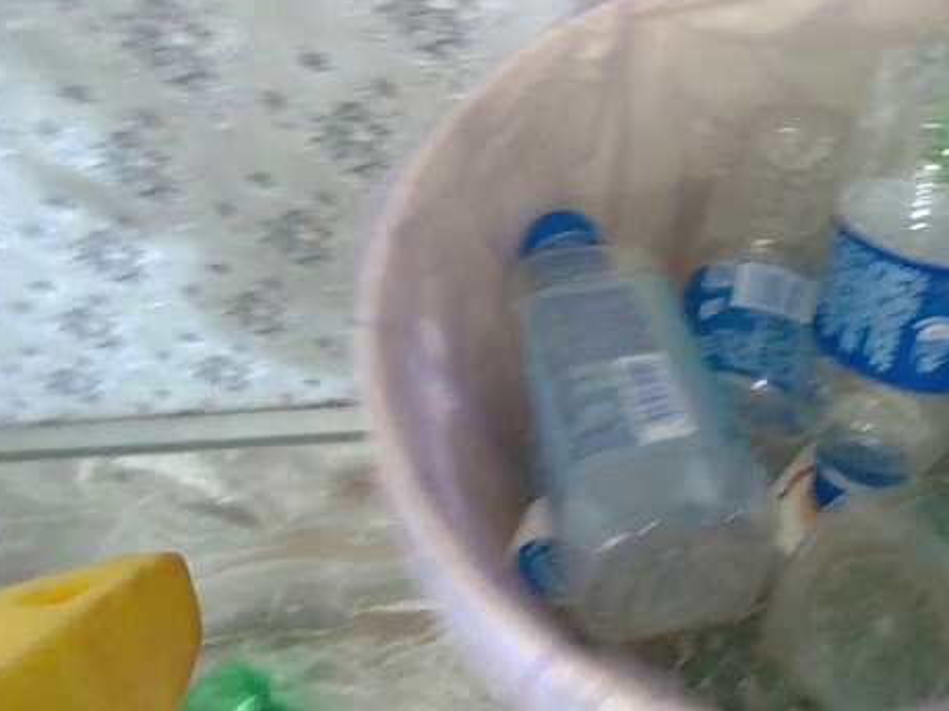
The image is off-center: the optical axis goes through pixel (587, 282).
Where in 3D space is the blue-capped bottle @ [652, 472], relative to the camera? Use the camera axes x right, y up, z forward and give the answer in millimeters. (17, -51, 214)
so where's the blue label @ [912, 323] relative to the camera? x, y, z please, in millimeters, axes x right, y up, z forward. (92, -12, 227)
